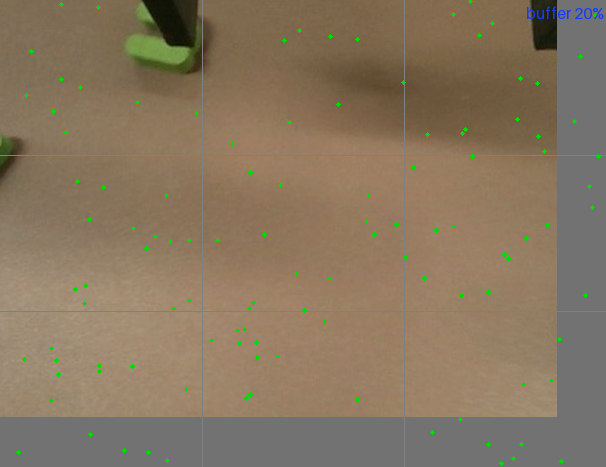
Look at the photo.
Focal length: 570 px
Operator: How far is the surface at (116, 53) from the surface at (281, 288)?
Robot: Close to 10.9 centimeters.
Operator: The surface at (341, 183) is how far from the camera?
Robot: Approximately 20.0 centimeters.
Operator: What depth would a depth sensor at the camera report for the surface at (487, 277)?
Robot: Around 18.7 centimeters.
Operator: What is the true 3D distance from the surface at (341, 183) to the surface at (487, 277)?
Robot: Looks like 6.0 centimeters.
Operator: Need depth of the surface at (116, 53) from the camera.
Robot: Looks like 22.3 centimeters.
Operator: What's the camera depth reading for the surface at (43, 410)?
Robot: Somewhere near 19.8 centimeters.
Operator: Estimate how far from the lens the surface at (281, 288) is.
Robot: The depth is 19.6 centimeters.
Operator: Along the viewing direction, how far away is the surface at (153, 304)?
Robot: 20.1 centimeters from the camera.
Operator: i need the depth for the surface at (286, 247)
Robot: Looks like 19.8 centimeters.
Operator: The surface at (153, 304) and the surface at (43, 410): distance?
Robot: It's about 5.1 centimeters.
